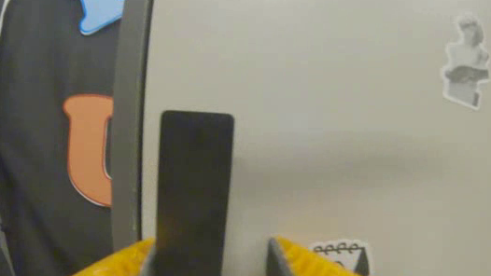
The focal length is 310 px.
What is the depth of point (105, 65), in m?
0.71
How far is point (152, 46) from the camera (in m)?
0.16
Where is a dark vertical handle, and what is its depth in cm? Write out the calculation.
Pixel: (197, 132)
Edge pixels: (157, 226), (224, 230)
Apparent size = √((224 − 157)² + (230 − 226)²) = 67 px
Real size ≈ 3.0 cm
Distance = focal length × real size / apparent size = 310 × 3.0 / 67 = 13.9 cm
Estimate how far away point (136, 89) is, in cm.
16.0
